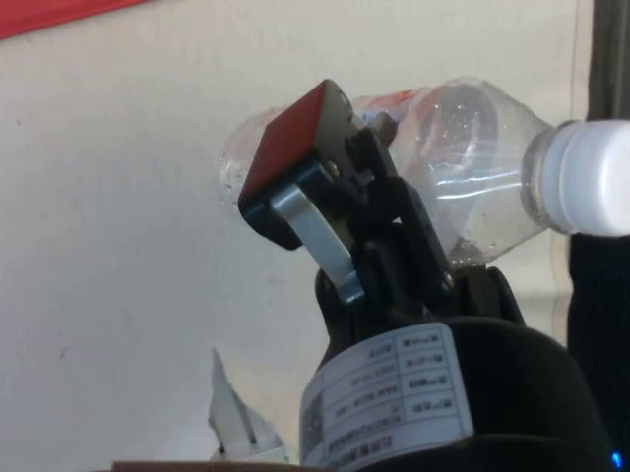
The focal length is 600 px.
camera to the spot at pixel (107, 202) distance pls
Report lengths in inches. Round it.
22 inches.
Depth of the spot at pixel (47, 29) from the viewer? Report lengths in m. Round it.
0.48 meters.
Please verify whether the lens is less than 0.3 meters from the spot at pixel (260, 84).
No.
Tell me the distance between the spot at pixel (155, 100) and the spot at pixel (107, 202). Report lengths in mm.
107 millimeters.
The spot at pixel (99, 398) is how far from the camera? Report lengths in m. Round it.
0.66 meters.
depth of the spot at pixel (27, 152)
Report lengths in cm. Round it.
52 centimeters.
